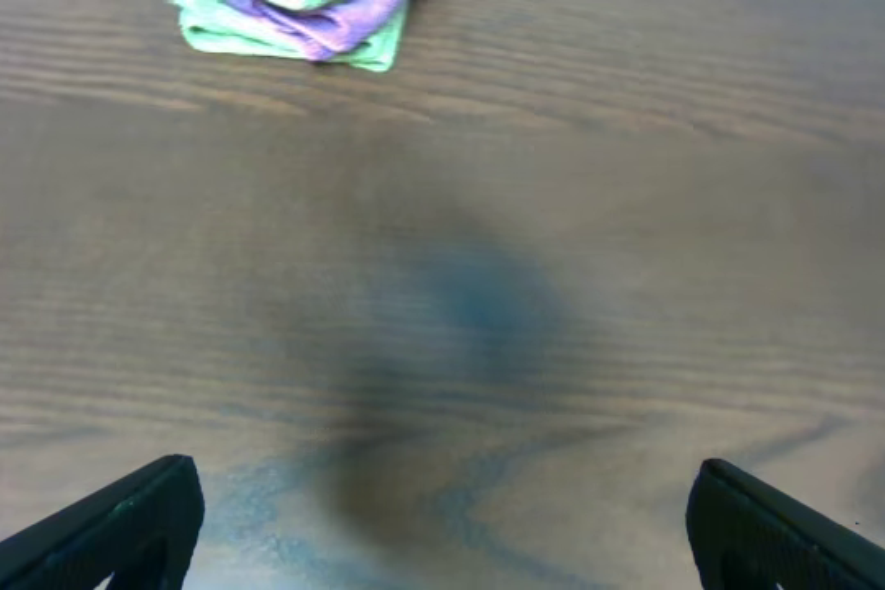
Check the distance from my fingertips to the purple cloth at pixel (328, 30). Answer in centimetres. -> The fingertips are 26.4 cm from the purple cloth at pixel (328, 30).
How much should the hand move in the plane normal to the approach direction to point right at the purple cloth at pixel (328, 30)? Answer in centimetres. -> In gripper coordinates, pointing the fingers straight at the purple cloth at pixel (328, 30) calls for a shift of 6.0 cm left and 7.5 cm up.
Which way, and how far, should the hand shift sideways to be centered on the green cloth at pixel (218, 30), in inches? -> From here, 4.8 in left.
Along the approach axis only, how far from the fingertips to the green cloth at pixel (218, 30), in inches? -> 10.1 in from the fingertips.
